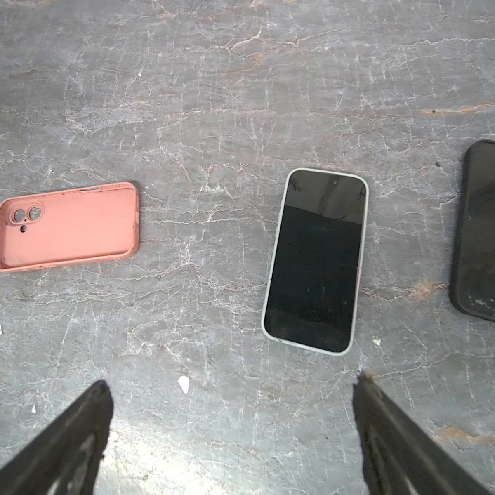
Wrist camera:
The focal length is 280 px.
1. Given that the phone case @ (75, 225) won't move, must the white-rimmed phone go left or right to reach it?
left
2. If the robot picked up the phone case @ (75, 225) and carried it over to the white-rimmed phone, would it move up or down in the image?
down
